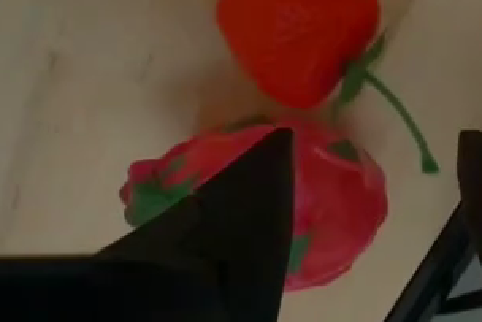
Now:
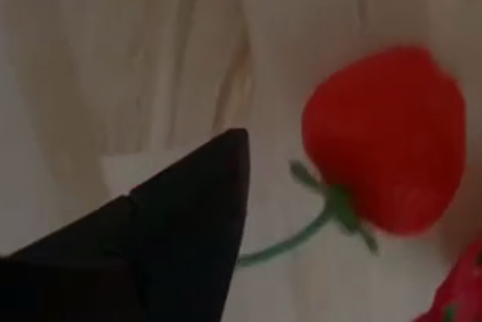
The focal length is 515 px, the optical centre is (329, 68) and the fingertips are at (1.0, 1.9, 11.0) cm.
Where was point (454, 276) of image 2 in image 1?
[194, 139]
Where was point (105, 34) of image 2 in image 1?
out of view
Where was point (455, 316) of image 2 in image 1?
[179, 165]
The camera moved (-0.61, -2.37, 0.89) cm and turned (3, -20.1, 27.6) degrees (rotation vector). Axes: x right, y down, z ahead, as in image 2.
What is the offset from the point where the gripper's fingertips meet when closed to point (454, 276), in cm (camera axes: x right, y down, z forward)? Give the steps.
In image 1: (194, 139)
Lens distortion: small
Without the rotation = (194, 139) rotated by (-3, 20.1, -27.6) degrees = (425, 176)
Parallax in y = 176 - 276 = -100 px
Pixels from centre = 176 - 68 = 108 px
Depth = (focal length * move down - pixels from centre * move ahead) / parallax = (515 * (-2.37) - 108 * 0.89) / (-100) = (-1220.55 - 96.12) / (-100) = -1316.67 / (-100) = 13.2 cm
Right of the camera = (x - centre x) * depth / focal length = (454 - 329) * 13.2 / 515 = 3.2 cm
Down from the camera = (y - centre y) * depth / focal length = (276 - 68) * 13.2 / 515 = 5.3 cm
Offset = (right, down, depth) - fingertips = (3.2, 5.3, 13.2) - (1.0, 1.9, 11.0) = (2.2, 3.4, 2.2) cm
Would closing now pinch that exact spot? no
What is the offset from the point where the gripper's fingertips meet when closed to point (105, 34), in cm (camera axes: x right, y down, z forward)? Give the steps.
In image 1: out of view, so can't triangulate
Depth by eye ~ 13.1 cm
Right of the camera = (x - centre x) * depth / focal length = (105 - 329) * 13.1 / 515 = -5.7 cm
Down from the camera = (y - centre y) * depth / focal length = (34 - 68) * 13.1 / 515 = -0.9 cm
Offset = (right, down, depth) - fingertips = (-5.7, -0.9, 13.1) - (1.0, 1.9, 11.0) = (-6.7, -2.8, 2.1) cm
Would closing now pinch that exact spot? no
